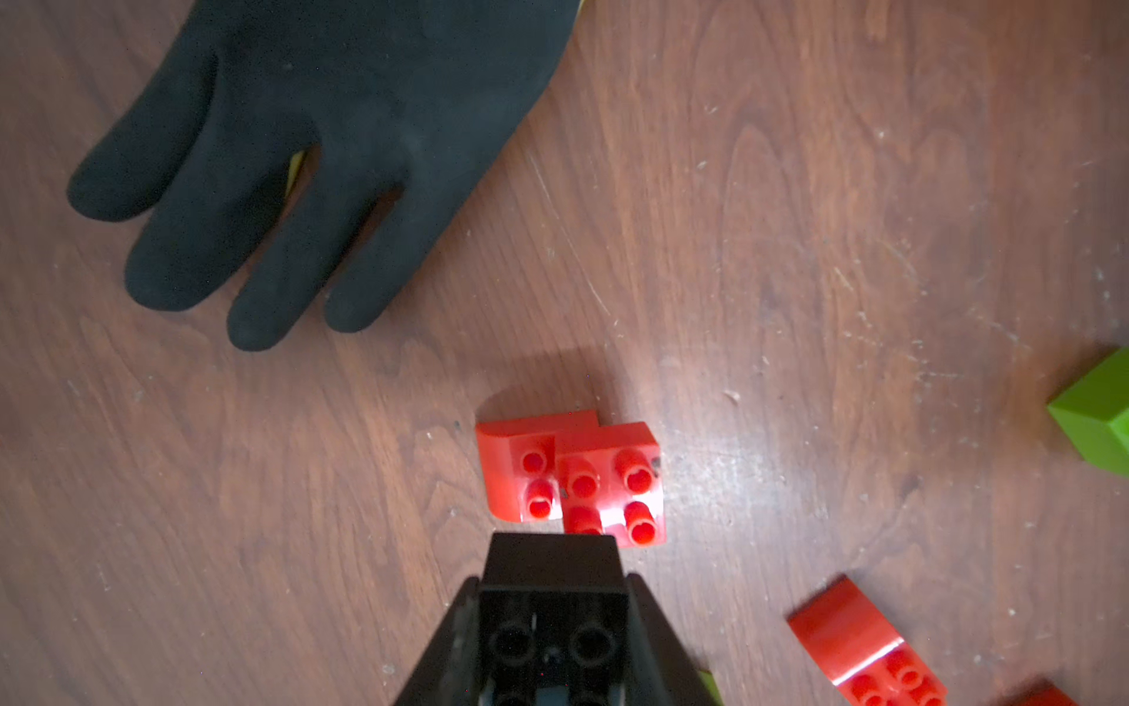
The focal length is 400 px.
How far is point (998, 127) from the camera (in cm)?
13.5
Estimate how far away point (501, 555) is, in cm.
8.7
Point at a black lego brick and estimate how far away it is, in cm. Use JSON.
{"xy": [553, 616], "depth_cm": 8.0}
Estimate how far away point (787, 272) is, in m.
0.146
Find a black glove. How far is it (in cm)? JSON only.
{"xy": [321, 135], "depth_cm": 11.7}
